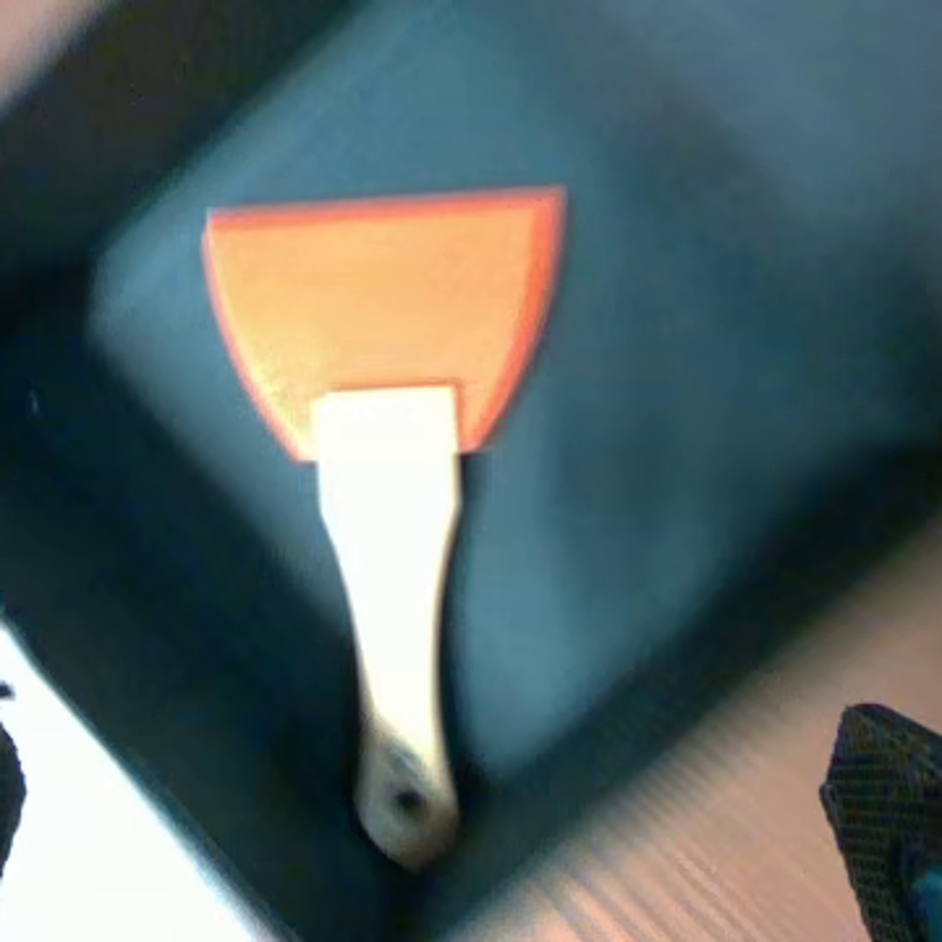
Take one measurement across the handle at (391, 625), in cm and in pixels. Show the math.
Physical size ≈ 13.5 cm
Edges: (384, 391), (399, 862)
Size in the image = sqrt((399 - 384)^2 + (862 - 391)^2) = 471 px
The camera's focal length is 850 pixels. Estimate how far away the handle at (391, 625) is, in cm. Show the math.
Distance from the camera = focal length * physical size / size in the image = 850 * 13.5 / 471 = 24.4 cm
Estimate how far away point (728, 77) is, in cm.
22.0
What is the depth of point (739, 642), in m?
0.21
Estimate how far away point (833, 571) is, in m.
0.20
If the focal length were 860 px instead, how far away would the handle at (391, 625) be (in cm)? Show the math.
Distance from the camera = focal length * physical size / size in the image = 860 * 13.5 / 471 = 24.6 cm
